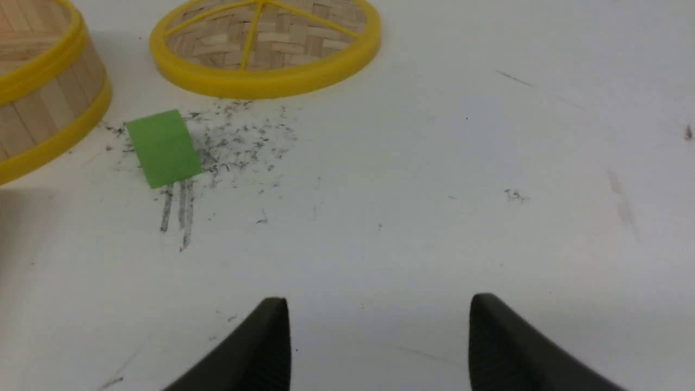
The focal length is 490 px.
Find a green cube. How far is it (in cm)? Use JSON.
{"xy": [163, 144], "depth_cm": 31.8}
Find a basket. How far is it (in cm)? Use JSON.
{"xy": [242, 49], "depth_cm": 42.6}
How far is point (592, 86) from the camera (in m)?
0.41
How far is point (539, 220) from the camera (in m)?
0.30
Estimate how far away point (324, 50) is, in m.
0.43
